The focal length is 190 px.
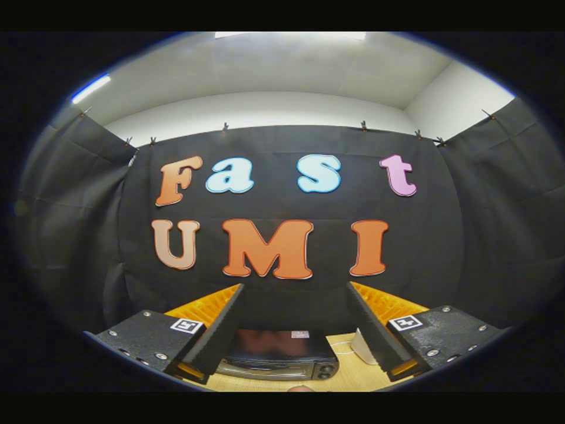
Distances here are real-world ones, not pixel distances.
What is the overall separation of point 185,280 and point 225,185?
0.495 meters

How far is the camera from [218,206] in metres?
0.742

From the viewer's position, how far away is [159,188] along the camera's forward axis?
2.570 ft

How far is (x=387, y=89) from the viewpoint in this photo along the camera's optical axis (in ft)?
4.005

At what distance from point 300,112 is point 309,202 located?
3.403 feet

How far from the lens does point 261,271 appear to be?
68.3cm

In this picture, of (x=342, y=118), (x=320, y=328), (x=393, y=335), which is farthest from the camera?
(x=342, y=118)

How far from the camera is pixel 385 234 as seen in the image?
26.58 inches

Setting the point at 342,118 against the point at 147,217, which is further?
the point at 342,118

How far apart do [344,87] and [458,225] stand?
60.25 inches

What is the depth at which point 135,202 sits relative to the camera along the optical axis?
2.568 feet

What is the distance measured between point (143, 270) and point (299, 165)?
36.28 inches

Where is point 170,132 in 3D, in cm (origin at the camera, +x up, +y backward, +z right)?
(75.8, -127.4, -93.4)

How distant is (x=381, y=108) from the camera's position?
1349mm

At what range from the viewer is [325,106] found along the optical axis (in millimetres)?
1330

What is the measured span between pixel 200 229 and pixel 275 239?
31.1 centimetres

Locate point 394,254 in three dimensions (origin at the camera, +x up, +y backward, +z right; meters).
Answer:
(-0.190, -0.658, 0.445)

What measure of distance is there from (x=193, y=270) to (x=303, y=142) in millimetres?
766

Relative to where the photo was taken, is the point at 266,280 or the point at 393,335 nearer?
the point at 393,335

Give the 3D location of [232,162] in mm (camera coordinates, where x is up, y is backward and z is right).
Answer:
(242, -774, -212)

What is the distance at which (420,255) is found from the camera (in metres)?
0.646

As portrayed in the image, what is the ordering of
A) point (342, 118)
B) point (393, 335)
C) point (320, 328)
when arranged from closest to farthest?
point (393, 335), point (320, 328), point (342, 118)
